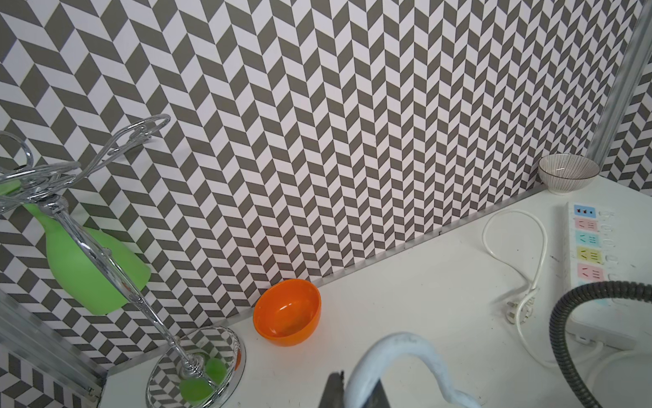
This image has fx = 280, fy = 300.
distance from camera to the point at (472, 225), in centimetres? 62.7
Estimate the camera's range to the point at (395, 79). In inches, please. 17.4
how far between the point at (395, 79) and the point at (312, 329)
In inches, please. 15.6
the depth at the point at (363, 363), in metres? 0.078
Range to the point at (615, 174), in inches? 27.1
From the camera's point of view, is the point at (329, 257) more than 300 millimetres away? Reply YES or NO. YES
